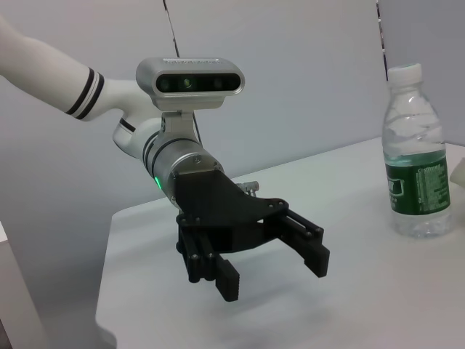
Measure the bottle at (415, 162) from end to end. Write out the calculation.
Actual span ≈ 17.8 cm
Opposite edges: (402, 66), (426, 236)
Apparent span = √((426 - 402)² + (236 - 66)²) = 172 px
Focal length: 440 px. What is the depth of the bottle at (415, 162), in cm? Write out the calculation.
Depth = focal length × actual span / apparent span = 440 × 17.8 / 172 = 45.5 cm
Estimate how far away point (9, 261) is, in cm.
87.0
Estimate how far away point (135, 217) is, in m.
0.779
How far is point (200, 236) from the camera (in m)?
0.339
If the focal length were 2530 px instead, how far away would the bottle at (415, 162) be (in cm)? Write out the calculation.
Depth = focal length × actual span / apparent span = 2530 × 17.8 / 172 = 261.8 cm
